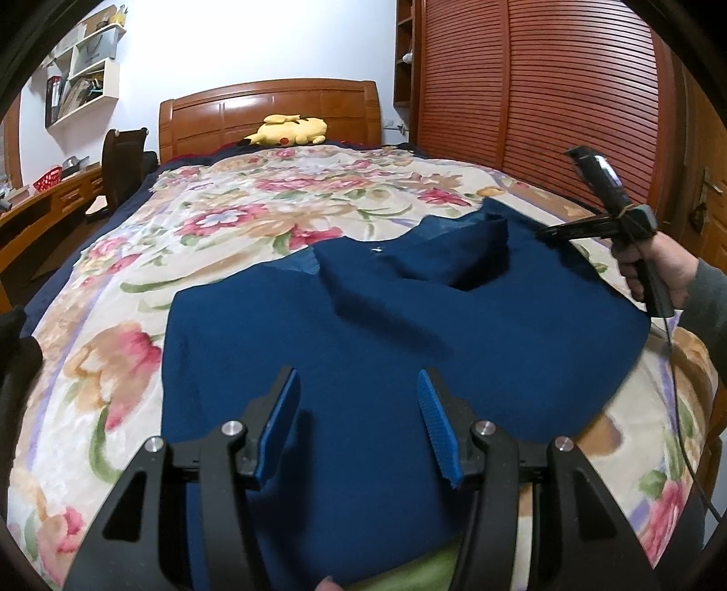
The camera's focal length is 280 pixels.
Taking depth into account, point [345, 100] and the plush cream blanket near [217, 214] are 5.0 feet apart.
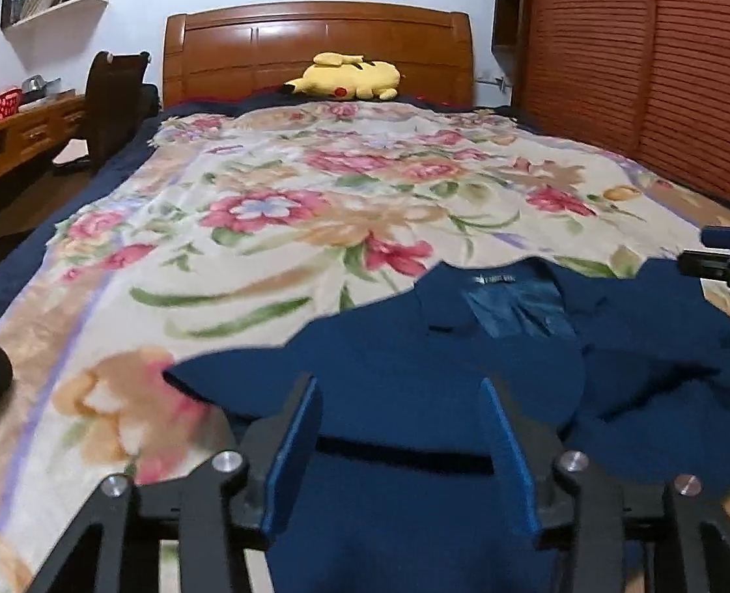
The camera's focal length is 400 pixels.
Taking depth into account, the bed near [278, 214] and point [284, 127] are 2.6 feet apart.
